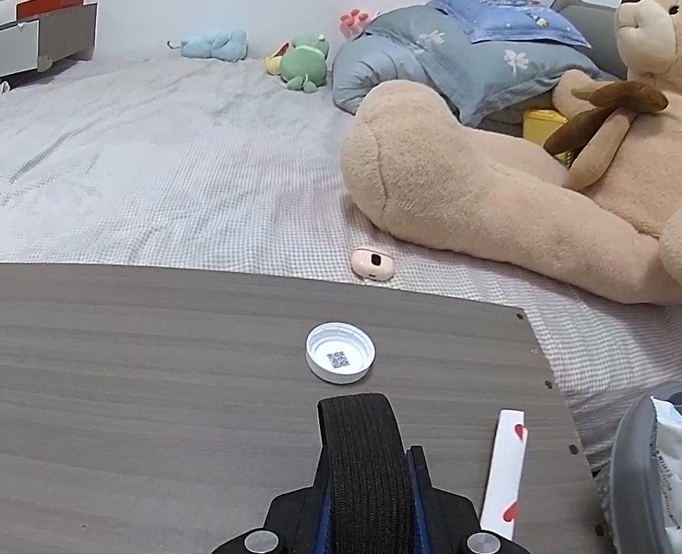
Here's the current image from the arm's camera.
Ranking the white bottle cap seen at (341, 361) and the spot at pixel (225, 66) by distance from the camera, which comes out farther?
spot at pixel (225, 66)

Depth-wise, the spot at pixel (560, 89) or the bench seen at (57, 391): which comes first?
bench seen at (57, 391)

what is distance of the spot at pixel (163, 391) to the camera
Answer in centimeters. Just the number.
21.1

Of the two, the spot at pixel (210, 34) and the spot at pixel (99, 195), which one is farther back?
spot at pixel (210, 34)

